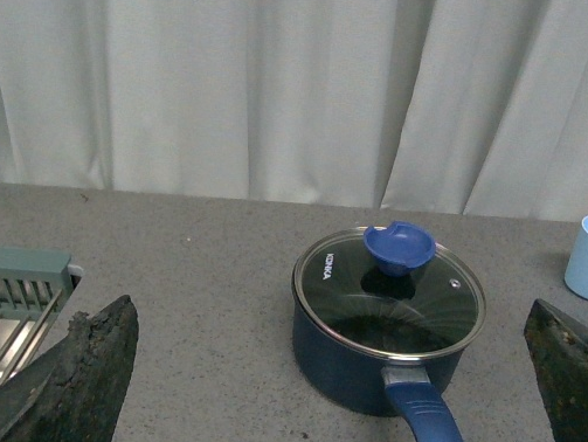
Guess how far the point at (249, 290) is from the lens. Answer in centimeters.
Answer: The depth is 53.4 centimeters.
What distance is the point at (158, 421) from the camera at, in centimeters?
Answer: Roughly 38.6 centimeters from the viewpoint.
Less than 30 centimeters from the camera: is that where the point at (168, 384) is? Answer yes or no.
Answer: No.
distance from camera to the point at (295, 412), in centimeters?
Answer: Somewhere near 40.3 centimeters.
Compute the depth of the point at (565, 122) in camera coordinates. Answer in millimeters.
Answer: 617 millimeters from the camera.
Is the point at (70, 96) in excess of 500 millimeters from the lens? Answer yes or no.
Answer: Yes.
